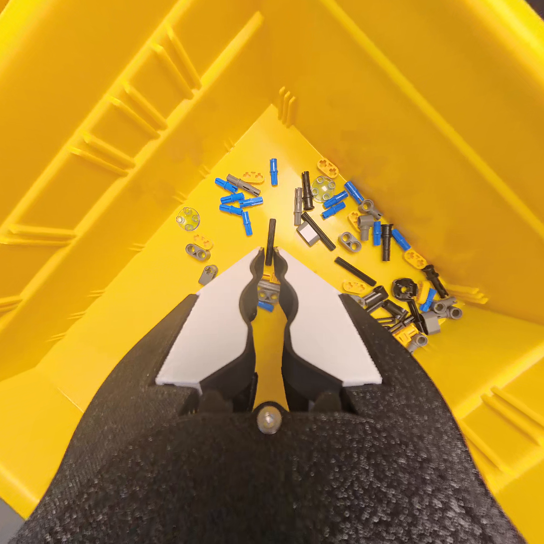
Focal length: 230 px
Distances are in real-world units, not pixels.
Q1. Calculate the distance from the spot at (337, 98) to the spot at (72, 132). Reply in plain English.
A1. roughly 10.4 centimeters

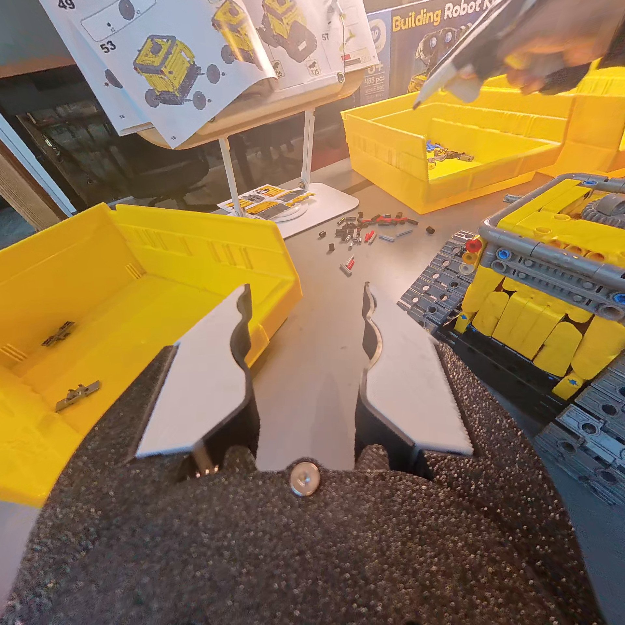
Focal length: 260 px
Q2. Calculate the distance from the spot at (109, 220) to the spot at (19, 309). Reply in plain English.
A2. roughly 14.1 centimeters

